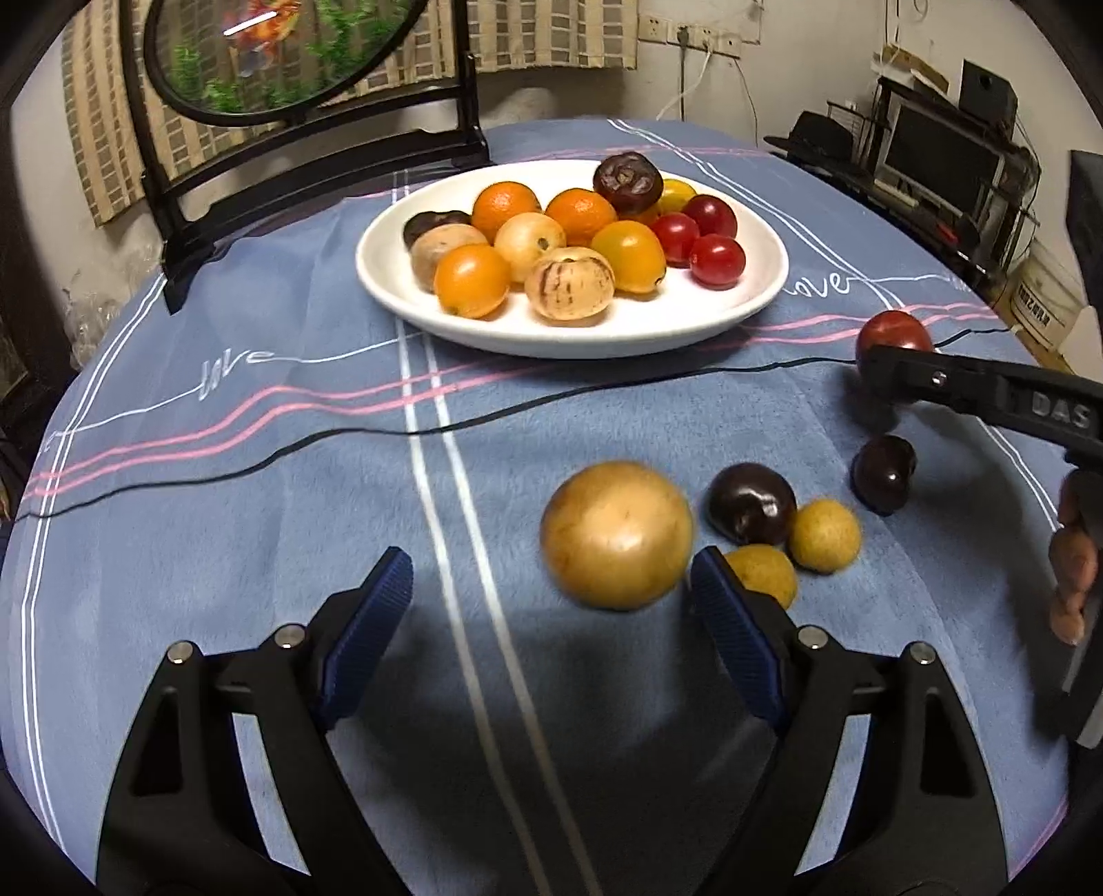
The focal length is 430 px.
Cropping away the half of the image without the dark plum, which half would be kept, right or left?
right

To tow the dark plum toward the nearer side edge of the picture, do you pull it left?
no

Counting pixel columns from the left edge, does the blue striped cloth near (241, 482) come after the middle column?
no

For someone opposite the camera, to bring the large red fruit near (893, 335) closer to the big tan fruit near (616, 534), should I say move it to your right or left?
right

